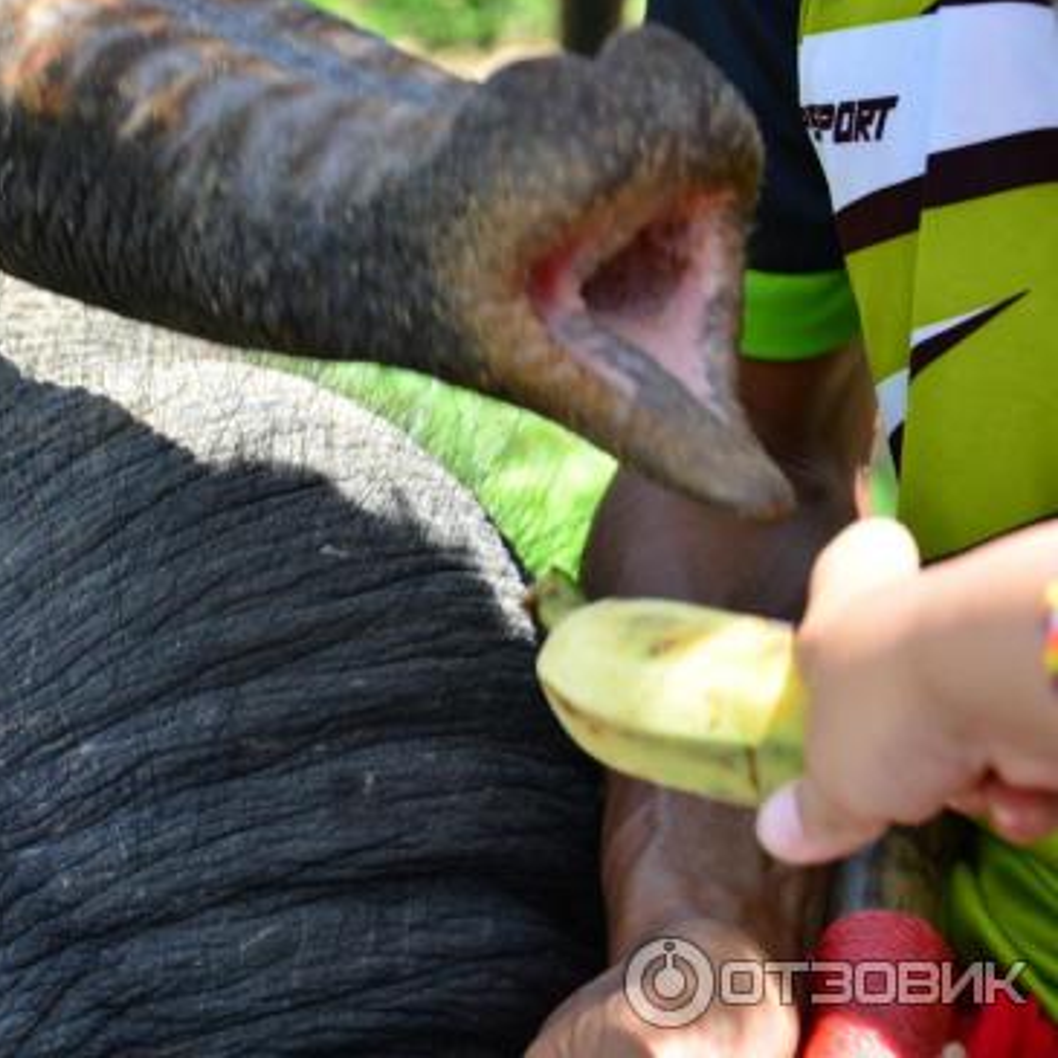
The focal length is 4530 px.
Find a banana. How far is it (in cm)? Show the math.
Position in the image: (673, 691)
Edge pixels: (534, 604), (801, 749)
Size in the image = sqrt((801 - 534)**2 + (749 - 604)**2) = 304 px
Real size ~ 10.0 cm
Distance = focal length * real size / size in the image = 4530 * 10.0 / 304 = 149.0 cm
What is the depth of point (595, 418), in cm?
140.7
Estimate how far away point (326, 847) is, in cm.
173.3
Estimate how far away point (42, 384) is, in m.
1.841
